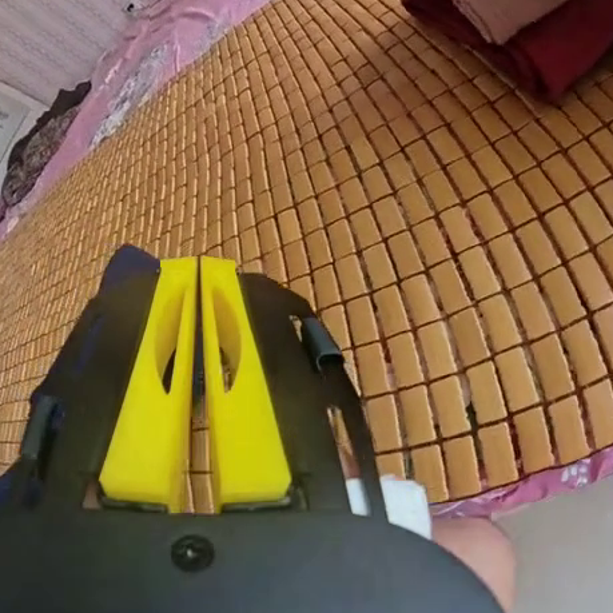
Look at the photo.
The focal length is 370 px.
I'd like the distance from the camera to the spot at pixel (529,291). Approximately 9.4 inches
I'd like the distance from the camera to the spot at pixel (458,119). Approximately 11.9 inches
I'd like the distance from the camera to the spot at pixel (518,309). Approximately 9.4 inches
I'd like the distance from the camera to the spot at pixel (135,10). Approximately 49.6 inches
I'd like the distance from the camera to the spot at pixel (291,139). Approximately 15.9 inches
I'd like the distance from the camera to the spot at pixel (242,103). Approximately 19.2 inches
